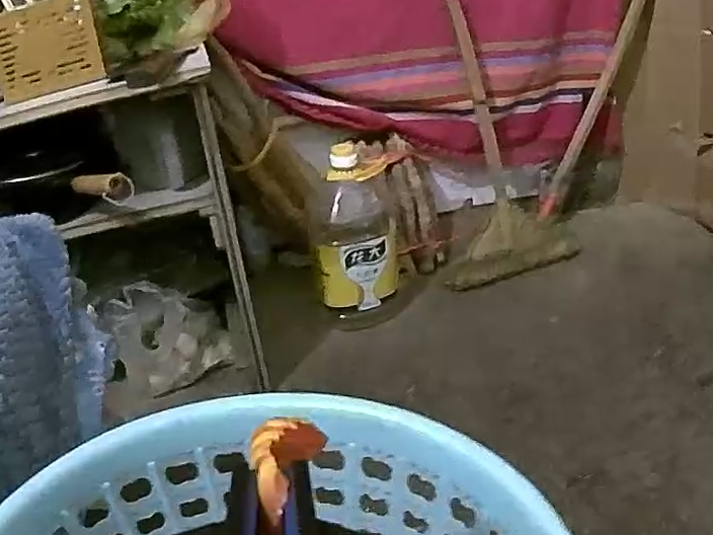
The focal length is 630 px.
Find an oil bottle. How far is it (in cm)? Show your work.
Location: (355, 233)
Opposite edges: (357, 148), (357, 324)
Size in the image = 324 − 148 = 176 px
True size ≈ 33.2 cm
Distance = focal length × true size ÷ size in the image = 630 × 33.2 ÷ 176 = 118.8 cm
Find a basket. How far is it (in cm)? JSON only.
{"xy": [47, 46], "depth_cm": 75.9}
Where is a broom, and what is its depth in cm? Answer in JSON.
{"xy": [519, 242], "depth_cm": 124.6}
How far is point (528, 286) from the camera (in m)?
1.196
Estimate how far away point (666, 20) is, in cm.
113.7
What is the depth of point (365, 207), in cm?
109.1
